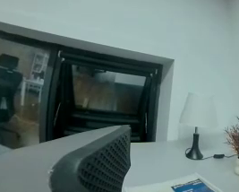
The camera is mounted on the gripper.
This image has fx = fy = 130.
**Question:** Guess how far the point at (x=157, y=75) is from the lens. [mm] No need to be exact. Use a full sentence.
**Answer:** Measured from the camera, the point at (x=157, y=75) is 1158 millimeters away.

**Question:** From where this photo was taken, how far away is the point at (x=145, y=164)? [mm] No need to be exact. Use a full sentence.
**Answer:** Looking through the camera, the point at (x=145, y=164) is about 651 millimeters away.

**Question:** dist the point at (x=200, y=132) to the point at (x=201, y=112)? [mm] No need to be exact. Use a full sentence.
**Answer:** The real-world distance between the point at (x=200, y=132) and the point at (x=201, y=112) is approximately 466 millimeters.

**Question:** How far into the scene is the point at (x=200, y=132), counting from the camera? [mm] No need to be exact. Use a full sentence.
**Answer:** The point at (x=200, y=132) sits 958 millimeters from the camera.

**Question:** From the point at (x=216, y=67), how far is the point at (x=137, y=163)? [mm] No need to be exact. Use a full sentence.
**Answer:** The 3D distance between the point at (x=216, y=67) and the point at (x=137, y=163) comes to 931 millimeters.

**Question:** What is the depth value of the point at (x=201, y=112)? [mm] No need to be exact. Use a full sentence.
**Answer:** The z-distance from the camera to the point at (x=201, y=112) is 599 millimeters.

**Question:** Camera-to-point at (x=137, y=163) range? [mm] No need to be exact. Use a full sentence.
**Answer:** From the lens, the point at (x=137, y=163) is about 662 millimeters away.

